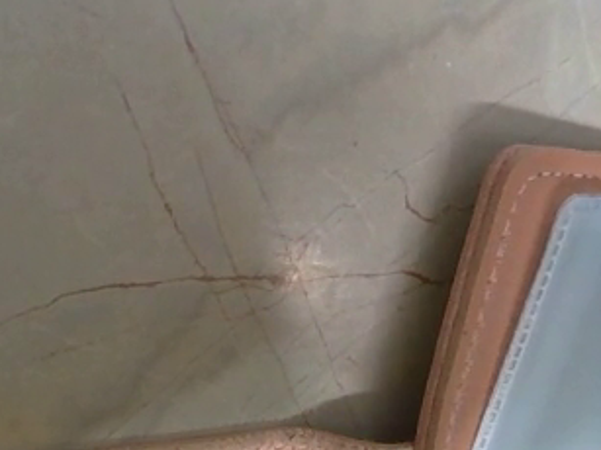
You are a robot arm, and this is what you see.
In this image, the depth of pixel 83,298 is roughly 3.1 in.
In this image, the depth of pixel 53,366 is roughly 3.2 in.
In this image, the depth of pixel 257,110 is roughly 3.2 in.
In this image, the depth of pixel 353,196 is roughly 3.6 in.
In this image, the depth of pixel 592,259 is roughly 4.2 in.
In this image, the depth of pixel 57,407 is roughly 3.3 in.
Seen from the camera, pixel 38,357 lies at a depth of 3.1 in.
